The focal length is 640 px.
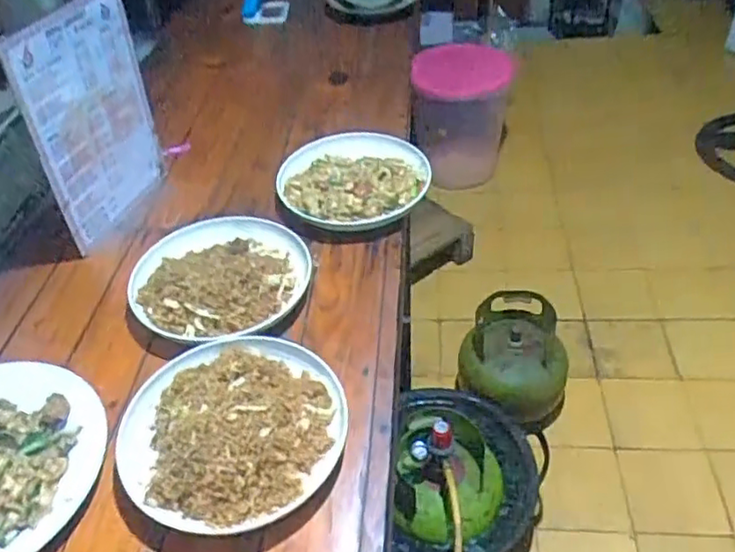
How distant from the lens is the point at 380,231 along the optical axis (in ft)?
2.753

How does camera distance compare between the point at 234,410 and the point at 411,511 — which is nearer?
the point at 234,410

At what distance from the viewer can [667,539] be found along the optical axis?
4.222 feet

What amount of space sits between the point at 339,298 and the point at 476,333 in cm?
72.2

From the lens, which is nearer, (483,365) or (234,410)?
(234,410)

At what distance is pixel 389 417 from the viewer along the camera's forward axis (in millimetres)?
652

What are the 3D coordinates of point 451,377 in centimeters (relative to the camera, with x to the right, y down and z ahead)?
(20.7, 25.0, 157.6)

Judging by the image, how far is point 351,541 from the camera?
55.3 centimetres

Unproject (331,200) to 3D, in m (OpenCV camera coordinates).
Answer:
(-0.048, -0.101, 0.856)

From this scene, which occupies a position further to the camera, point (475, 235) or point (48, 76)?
point (475, 235)

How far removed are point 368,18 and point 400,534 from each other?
1.005 m

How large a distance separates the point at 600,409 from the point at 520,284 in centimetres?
54.2

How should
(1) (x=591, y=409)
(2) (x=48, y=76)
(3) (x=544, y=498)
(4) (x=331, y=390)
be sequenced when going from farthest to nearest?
(1) (x=591, y=409)
(3) (x=544, y=498)
(2) (x=48, y=76)
(4) (x=331, y=390)

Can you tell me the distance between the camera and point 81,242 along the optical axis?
837 mm

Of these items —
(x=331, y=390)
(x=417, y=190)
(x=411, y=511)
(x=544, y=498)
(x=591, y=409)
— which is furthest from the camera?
(x=591, y=409)

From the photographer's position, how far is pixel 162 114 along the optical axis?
109.7cm

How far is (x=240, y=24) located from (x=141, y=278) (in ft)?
2.645

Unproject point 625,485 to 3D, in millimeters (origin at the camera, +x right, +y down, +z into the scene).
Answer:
(553, 449, 1370)

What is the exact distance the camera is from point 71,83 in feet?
2.492

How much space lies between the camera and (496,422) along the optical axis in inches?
53.00

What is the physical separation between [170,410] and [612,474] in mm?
1091

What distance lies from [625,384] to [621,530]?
360 millimetres

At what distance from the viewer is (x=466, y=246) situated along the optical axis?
187.7 cm
